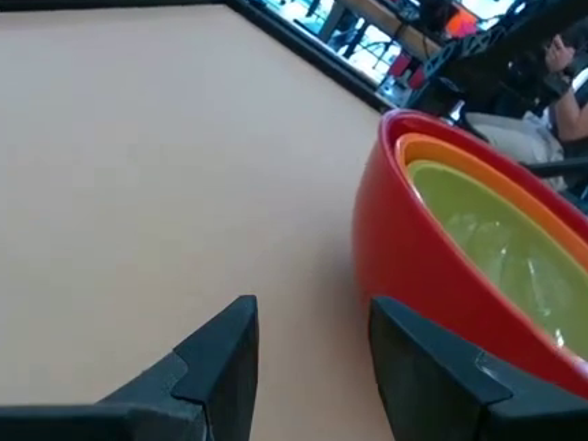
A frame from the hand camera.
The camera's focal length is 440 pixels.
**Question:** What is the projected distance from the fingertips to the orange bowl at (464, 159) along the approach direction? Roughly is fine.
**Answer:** The approach-axis offset between the TCP and the orange bowl at (464, 159) is 10 inches.

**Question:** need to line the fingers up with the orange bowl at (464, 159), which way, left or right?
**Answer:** To bring the tool in line with the orange bowl at (464, 159), nudge it right.

